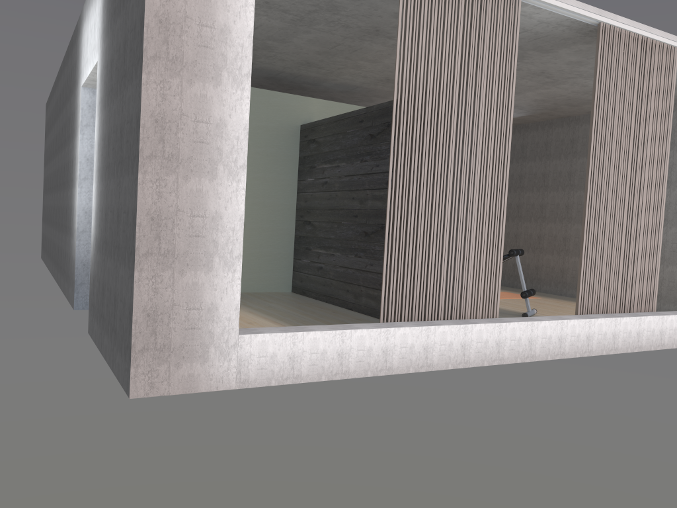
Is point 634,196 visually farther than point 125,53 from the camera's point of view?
Yes

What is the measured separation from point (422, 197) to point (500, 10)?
1.56 meters

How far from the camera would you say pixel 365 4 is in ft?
16.1

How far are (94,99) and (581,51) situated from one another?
4772mm

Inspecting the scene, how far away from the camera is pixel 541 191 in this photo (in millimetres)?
9500

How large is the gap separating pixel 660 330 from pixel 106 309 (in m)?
4.65

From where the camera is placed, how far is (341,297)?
6466mm

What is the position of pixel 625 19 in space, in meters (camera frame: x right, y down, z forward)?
(2.45, -2.00, 5.01)

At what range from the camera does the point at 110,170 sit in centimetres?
380

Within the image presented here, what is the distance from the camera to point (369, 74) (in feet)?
23.6

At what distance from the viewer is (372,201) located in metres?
5.96

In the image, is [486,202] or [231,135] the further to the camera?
[486,202]

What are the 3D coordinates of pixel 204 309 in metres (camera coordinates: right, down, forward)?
(-0.73, 0.30, 3.19)

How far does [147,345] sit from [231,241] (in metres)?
0.71

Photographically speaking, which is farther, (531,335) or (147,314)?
(531,335)

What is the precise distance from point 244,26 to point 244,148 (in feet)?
2.16

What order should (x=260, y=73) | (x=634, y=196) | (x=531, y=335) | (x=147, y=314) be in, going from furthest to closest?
(x=260, y=73), (x=634, y=196), (x=531, y=335), (x=147, y=314)

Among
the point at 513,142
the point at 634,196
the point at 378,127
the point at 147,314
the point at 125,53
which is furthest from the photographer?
the point at 513,142

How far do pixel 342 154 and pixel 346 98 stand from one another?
2.45m

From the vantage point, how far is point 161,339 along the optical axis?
309 centimetres

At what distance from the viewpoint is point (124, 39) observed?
343cm

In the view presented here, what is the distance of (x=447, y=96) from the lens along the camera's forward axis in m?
4.17

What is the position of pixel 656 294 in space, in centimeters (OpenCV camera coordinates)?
(301, 38, 556)
